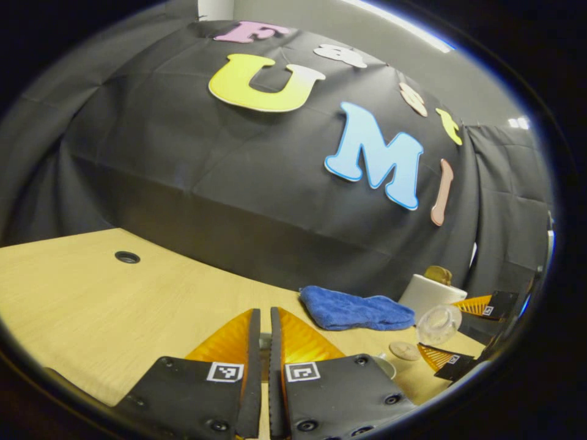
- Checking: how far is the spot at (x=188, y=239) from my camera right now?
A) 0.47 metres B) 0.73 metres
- A
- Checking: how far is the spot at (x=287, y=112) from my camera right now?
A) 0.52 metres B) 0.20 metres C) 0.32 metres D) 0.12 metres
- A
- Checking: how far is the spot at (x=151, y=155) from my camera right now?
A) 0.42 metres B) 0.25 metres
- A
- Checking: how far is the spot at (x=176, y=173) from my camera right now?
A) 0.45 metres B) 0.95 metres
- A
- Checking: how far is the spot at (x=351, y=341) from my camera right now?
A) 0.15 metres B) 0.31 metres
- B
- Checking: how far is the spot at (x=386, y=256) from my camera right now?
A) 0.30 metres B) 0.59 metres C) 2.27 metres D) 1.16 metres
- B
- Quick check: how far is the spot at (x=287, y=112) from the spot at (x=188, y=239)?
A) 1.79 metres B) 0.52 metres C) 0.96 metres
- B
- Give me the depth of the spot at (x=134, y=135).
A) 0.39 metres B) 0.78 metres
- A
